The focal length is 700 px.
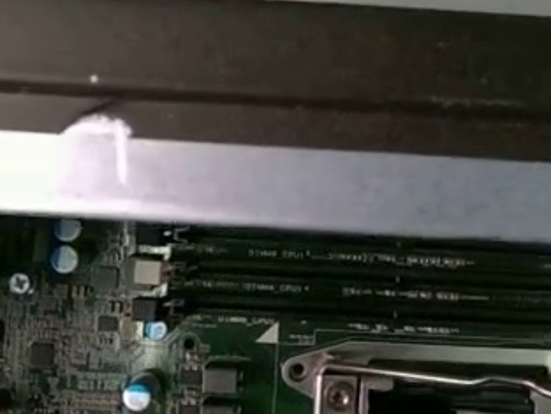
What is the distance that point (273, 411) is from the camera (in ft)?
0.691

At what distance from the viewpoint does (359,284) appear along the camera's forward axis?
0.205m

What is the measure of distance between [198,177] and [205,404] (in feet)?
0.525

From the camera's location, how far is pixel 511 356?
0.659ft

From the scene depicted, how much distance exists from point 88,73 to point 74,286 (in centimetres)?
16.5

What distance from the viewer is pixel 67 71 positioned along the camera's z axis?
5.8cm

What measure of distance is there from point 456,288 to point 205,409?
0.262 feet

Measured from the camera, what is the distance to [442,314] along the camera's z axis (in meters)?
0.203

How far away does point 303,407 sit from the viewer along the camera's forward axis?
0.210 meters

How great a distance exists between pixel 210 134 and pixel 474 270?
0.520 ft

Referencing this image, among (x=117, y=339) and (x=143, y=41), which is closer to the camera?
(x=143, y=41)

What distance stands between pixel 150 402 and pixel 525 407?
10.8 centimetres

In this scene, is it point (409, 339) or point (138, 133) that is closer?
point (138, 133)

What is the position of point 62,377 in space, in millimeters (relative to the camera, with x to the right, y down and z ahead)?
(-61, 49, 217)

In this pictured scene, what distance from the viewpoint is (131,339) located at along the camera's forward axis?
214mm

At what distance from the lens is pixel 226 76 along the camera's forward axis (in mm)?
56

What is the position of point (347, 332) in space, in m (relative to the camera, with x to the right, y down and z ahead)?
(0.022, 0.037, 0.207)

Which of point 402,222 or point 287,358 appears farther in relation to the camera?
point 287,358

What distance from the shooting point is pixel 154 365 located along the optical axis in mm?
214

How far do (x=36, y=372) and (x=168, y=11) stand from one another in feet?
0.602

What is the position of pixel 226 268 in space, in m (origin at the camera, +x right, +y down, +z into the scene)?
(-0.014, 0.018, 0.208)
